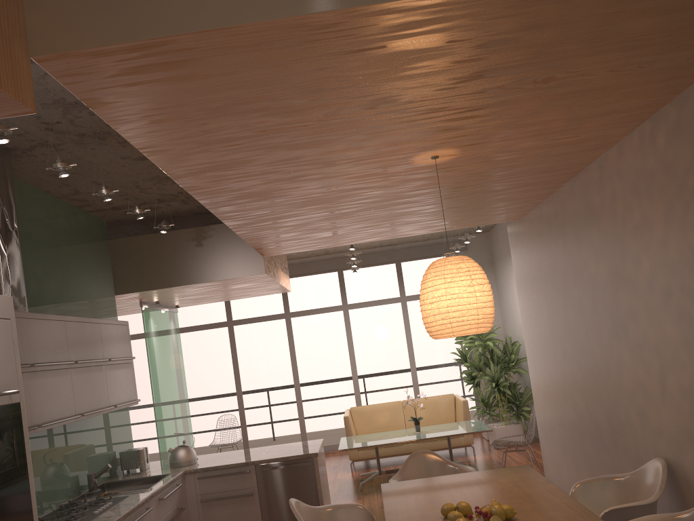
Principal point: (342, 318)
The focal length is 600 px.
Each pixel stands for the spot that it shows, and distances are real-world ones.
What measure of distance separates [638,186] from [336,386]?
741cm

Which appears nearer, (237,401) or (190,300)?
(190,300)

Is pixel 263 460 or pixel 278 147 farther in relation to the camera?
pixel 263 460

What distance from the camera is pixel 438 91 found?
2498 millimetres

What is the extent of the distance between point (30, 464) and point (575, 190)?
155 inches

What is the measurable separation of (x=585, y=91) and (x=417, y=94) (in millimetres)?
834

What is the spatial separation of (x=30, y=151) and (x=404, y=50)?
10.1 feet

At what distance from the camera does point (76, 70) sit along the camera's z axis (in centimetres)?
193

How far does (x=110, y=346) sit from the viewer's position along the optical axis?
16.1 ft

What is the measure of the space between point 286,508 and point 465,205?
3010mm

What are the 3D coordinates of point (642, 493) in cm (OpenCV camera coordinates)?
(186, 109, 372)

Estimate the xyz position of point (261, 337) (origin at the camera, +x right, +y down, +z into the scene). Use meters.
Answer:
(-1.42, 0.33, 10.46)

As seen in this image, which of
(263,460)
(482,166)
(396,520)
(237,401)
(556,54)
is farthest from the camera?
(237,401)

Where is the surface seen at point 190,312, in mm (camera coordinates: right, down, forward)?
(-2672, -110, 10525)

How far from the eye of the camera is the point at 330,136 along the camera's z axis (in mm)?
2843

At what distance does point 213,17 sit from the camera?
5.89 feet

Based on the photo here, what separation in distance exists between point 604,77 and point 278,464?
12.9ft

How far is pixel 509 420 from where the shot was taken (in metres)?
9.42

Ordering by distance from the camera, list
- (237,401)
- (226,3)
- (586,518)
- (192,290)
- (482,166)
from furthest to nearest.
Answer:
1. (237,401)
2. (192,290)
3. (482,166)
4. (586,518)
5. (226,3)

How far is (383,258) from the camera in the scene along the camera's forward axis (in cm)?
1040

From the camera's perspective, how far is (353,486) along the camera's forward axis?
7611mm

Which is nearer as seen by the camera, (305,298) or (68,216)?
(68,216)

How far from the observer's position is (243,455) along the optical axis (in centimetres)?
565
